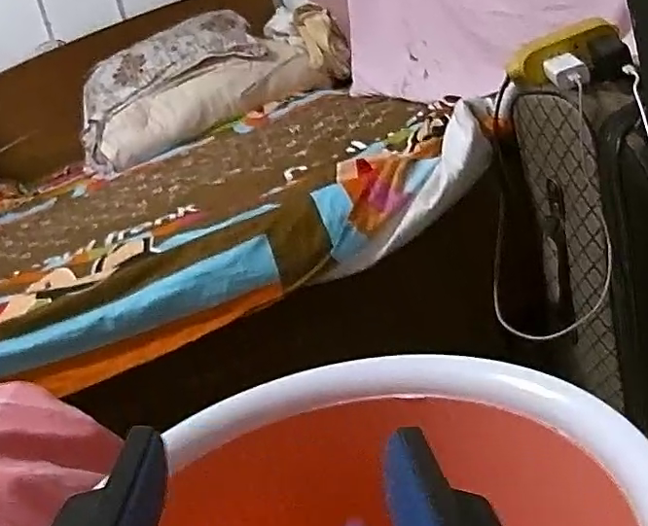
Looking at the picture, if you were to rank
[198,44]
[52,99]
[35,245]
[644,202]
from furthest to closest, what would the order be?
[52,99] > [198,44] > [35,245] > [644,202]

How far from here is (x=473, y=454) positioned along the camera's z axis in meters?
0.293

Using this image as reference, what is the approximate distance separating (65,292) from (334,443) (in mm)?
572

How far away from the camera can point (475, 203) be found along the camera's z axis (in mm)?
771

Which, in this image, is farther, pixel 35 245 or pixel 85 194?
pixel 85 194

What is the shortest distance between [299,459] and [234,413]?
4.4 cm

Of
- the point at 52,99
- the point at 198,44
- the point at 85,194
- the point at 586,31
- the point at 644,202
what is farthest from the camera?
the point at 52,99

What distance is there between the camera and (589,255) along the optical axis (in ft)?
2.307

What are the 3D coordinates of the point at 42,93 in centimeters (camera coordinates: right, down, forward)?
(-118.1, -73.5, 227.9)

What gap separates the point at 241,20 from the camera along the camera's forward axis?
7.029 ft

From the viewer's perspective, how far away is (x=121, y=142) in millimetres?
1896

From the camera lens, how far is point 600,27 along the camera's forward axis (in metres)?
0.682

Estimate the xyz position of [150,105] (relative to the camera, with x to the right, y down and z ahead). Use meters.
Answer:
(-0.598, -0.556, 1.985)

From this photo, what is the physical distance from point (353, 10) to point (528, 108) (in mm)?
1155

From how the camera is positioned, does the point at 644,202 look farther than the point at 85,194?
No

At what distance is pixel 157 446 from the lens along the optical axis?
0.350 ft

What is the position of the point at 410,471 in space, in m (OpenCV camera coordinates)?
(0.016, 0.037, 0.103)

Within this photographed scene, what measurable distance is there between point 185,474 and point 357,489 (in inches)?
3.85

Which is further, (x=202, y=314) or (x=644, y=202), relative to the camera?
(x=202, y=314)

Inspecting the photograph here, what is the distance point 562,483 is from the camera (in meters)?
0.250

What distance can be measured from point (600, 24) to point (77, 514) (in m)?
0.808

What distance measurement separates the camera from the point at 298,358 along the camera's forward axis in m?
0.749

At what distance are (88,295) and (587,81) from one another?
662mm
